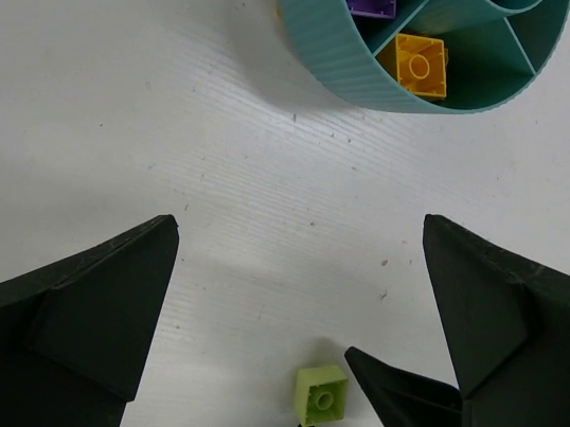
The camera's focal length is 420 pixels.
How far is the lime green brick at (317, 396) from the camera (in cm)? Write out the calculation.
True size ~ 3.6 cm
Endpoints: (296, 396), (345, 396)
Size in the image = 345 - 296 = 49 px
Depth = focal length * true size / size in the image = 420 * 3.6 / 49 = 30.9 cm
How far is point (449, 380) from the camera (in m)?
0.363
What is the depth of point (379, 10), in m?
0.193
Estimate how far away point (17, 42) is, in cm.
20.4
